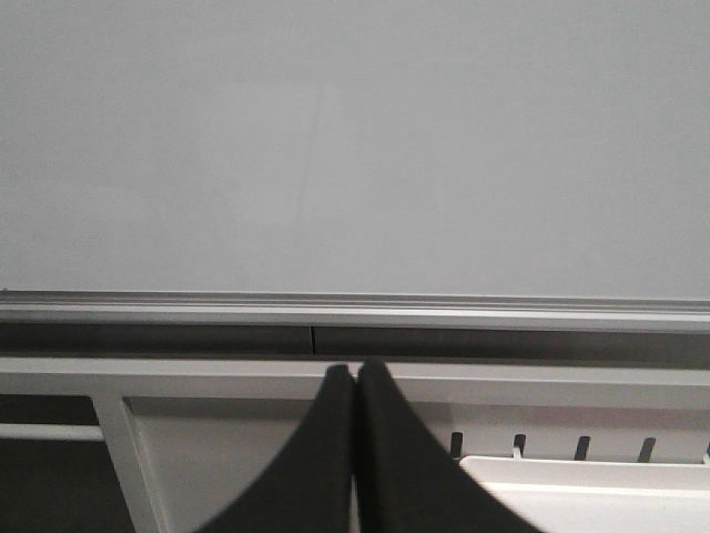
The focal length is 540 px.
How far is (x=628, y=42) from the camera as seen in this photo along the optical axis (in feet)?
0.77

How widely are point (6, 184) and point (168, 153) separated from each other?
0.09 metres

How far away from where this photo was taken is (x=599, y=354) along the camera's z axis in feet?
1.05

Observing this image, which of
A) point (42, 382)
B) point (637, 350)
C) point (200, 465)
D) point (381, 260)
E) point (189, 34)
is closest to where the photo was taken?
point (189, 34)

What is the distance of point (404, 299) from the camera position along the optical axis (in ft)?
0.98

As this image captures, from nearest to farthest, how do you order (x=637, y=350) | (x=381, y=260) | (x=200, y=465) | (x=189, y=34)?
1. (x=189, y=34)
2. (x=381, y=260)
3. (x=637, y=350)
4. (x=200, y=465)

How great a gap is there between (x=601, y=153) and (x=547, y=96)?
0.130 feet

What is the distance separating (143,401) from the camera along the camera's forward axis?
0.35m

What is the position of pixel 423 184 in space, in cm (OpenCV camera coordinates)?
(3.2, -3.5, 27.0)

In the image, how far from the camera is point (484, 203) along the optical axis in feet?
0.90

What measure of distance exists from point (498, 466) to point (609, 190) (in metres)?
0.20

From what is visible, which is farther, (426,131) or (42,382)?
(42,382)

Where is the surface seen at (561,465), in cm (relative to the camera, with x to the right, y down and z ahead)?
(13.4, 13.9, 36.2)

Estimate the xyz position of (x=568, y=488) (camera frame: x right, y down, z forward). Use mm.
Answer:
(137, 152, 359)

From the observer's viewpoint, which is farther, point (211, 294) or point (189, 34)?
point (211, 294)

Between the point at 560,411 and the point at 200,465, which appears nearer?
the point at 560,411

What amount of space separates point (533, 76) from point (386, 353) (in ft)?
0.58

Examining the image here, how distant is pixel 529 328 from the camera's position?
304mm

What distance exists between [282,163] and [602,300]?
0.19 m

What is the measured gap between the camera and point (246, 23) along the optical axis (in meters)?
0.24

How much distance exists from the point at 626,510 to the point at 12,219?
1.315ft

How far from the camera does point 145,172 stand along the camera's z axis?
275 millimetres

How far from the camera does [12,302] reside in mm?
318
